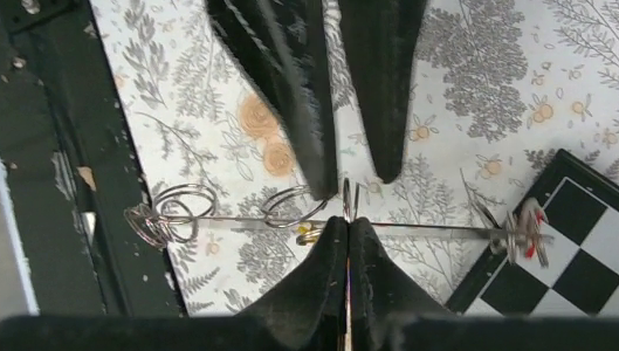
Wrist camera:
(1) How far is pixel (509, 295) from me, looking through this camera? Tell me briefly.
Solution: About 13.7 inches from the camera.
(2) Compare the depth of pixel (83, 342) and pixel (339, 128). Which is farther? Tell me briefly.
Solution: Pixel (339, 128), it's more distant.
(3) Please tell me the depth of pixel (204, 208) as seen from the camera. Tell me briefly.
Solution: Roughly 16.9 inches from the viewpoint.
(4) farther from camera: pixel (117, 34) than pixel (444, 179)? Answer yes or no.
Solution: yes
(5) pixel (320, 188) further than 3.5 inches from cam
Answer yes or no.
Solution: yes
